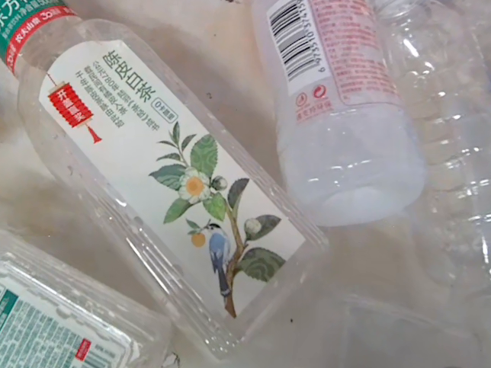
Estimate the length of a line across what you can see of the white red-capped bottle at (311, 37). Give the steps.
True size ≈ 5.2 cm
Edge pixels: (261, 54), (374, 18)
Apparent size = √((374 − 261)² + (54 − 18)²) = 119 px
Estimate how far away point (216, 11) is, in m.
0.293
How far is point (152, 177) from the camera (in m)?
0.192
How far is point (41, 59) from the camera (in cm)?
21.7
